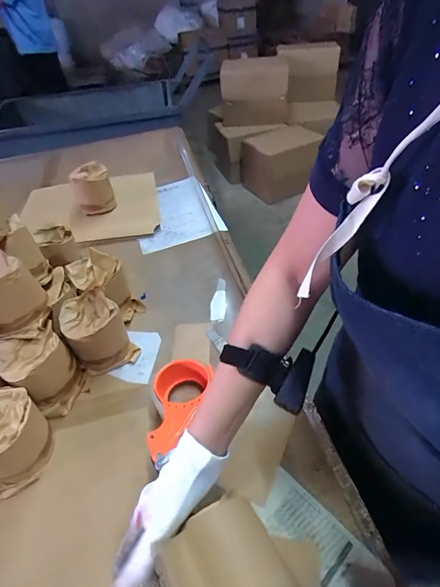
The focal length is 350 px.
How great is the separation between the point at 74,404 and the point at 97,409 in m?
0.039

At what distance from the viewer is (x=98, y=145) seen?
4.535ft

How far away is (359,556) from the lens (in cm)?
38.5

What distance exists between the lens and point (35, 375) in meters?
0.505

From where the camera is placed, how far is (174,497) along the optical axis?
346 millimetres

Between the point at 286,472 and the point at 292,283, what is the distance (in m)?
0.250

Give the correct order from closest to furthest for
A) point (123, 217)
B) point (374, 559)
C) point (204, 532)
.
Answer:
point (204, 532) < point (374, 559) < point (123, 217)

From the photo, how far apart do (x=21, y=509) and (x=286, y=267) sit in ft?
1.493

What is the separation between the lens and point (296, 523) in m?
0.415

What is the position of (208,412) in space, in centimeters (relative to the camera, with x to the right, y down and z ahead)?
(-1.3, 12.7, 38.0)

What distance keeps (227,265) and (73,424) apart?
1.382 feet

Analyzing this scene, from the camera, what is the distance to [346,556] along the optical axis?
0.387 m

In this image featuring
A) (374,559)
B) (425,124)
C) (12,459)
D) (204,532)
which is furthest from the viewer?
(12,459)

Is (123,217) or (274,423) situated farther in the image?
(123,217)

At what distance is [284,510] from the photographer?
0.425 meters

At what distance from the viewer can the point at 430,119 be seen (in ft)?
0.649

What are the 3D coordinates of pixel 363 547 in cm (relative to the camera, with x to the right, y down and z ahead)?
(15.8, 28.0, 39.0)

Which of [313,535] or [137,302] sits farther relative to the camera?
[137,302]

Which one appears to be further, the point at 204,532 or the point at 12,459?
the point at 12,459

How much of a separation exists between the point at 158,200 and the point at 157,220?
6.2 cm

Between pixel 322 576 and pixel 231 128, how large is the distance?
2.769 metres

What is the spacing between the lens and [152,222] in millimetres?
1045

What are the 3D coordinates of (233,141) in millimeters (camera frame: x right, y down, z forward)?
(104, -1182, 2749)
